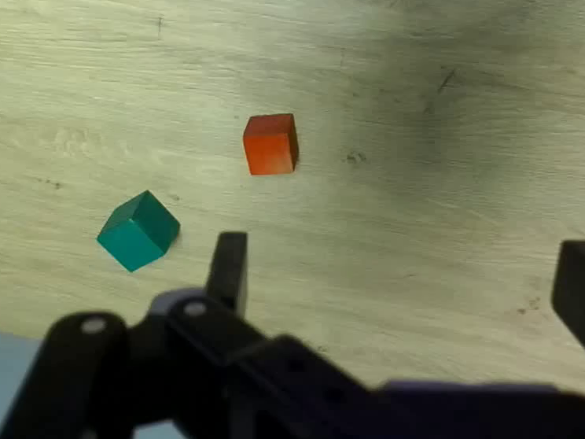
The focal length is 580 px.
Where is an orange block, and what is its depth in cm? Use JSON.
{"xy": [268, 136], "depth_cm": 49.1}
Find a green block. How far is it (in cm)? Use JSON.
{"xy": [139, 230], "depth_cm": 55.9}
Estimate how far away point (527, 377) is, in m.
0.663
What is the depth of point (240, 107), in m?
0.511
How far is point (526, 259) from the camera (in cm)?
56.7
